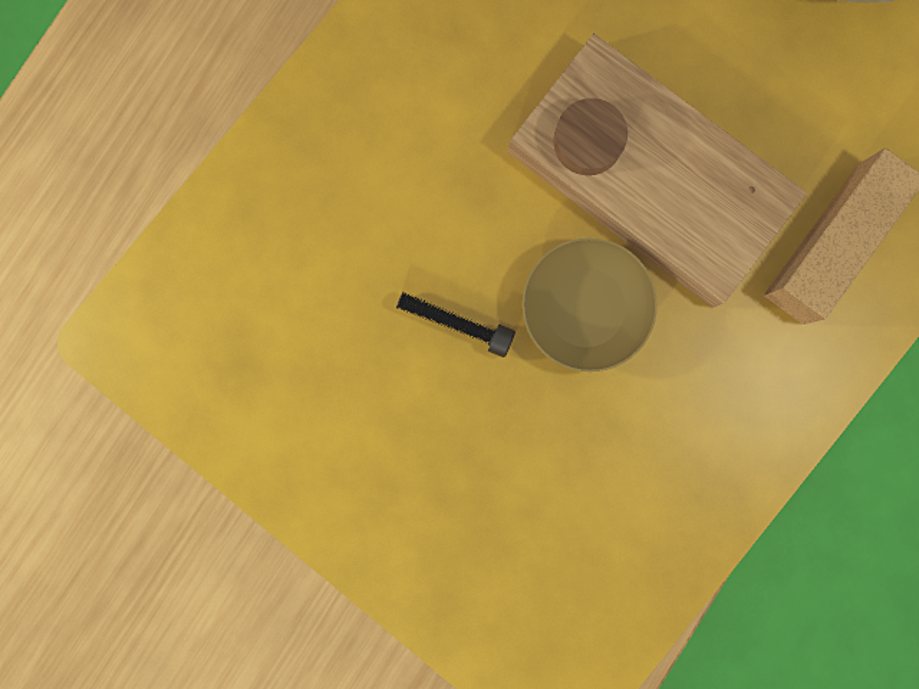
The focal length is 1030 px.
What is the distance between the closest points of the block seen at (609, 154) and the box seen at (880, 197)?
0.019 m
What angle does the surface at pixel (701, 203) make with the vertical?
90 degrees
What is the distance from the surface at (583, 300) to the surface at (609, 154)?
0.094 m
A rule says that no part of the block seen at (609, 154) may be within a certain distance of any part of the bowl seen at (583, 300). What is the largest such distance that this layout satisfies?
0.008 m
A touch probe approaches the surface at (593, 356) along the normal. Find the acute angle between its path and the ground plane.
45 degrees
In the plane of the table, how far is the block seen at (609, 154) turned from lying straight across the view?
38 degrees
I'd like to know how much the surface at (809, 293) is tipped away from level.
1 degree
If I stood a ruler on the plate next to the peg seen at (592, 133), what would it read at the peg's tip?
0.019 m
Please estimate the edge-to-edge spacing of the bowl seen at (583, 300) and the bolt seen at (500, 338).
0.010 m
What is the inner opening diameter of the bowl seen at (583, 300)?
0.080 m
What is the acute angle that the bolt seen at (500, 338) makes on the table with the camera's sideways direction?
22 degrees
